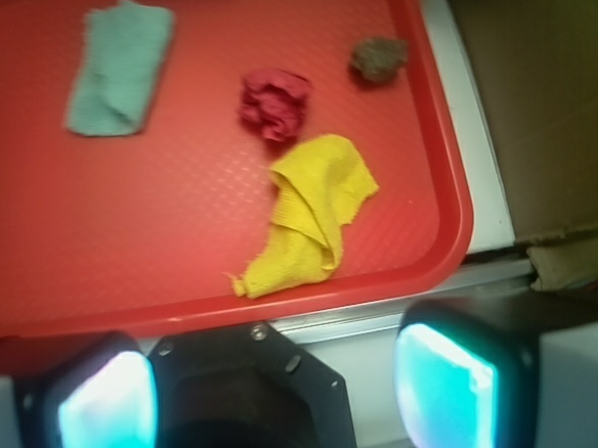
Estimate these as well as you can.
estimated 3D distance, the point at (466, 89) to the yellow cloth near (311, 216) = 17.4 centimeters
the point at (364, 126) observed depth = 24.9 centimeters
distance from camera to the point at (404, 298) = 23.5 centimeters
